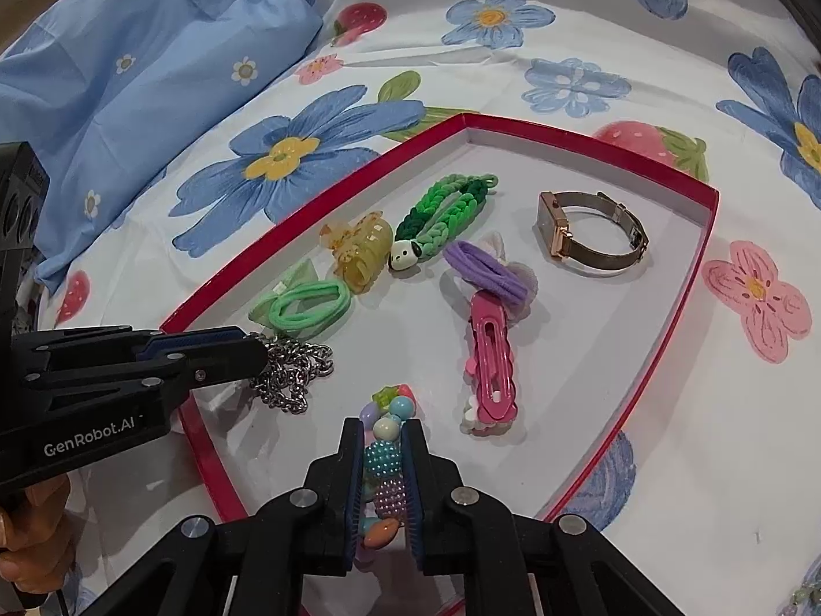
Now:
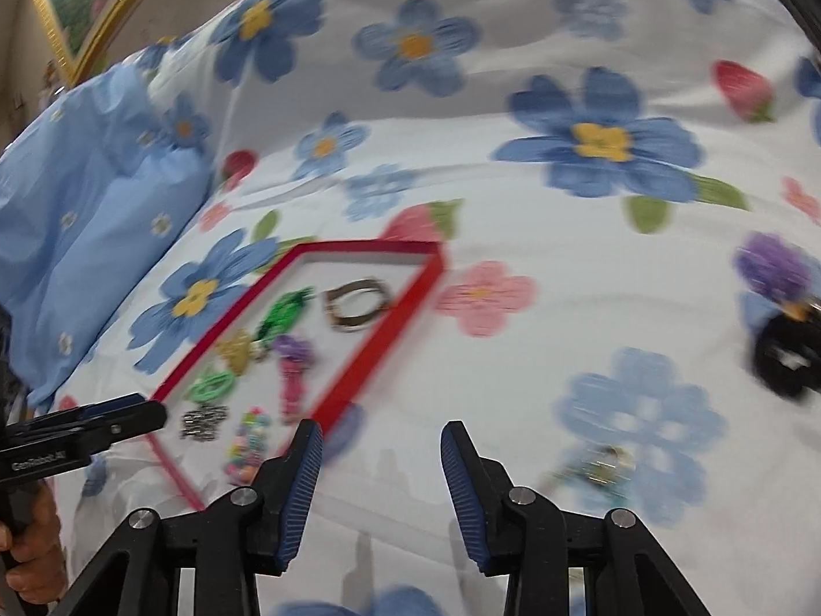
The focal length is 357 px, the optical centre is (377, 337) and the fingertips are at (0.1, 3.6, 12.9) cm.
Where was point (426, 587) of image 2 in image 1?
out of view
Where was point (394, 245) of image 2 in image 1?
[630, 160]
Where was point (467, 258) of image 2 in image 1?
[728, 225]
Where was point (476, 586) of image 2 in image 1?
out of view
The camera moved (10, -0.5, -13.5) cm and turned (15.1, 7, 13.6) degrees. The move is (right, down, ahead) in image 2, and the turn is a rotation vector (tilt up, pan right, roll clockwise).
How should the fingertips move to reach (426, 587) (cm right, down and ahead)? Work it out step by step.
Same point in image 1: out of view, so can't triangulate
Depth by eye ~ 13.9 cm
Right of the camera ~ 2.3 cm
Down from the camera ~ 12.0 cm
From the fingertips = (right, down, depth) - fingertips = (2.3, 12.0, 13.9) - (0.1, 3.6, 12.9) = (2.2, 8.4, 1.0) cm
Would closing now pinch that exact spot? no
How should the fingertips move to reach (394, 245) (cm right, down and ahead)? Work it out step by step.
Same point in image 1: (630, 160)
Lens distortion: too large to triangulate
Depth by eye ~ 33.7 cm
Right of the camera ~ 1.6 cm
Down from the camera ~ -8.9 cm
From the fingertips = (right, down, depth) - fingertips = (1.6, -8.9, 33.7) - (0.1, 3.6, 12.9) = (1.5, -12.5, 20.8) cm
Would closing now pinch that exact spot? no
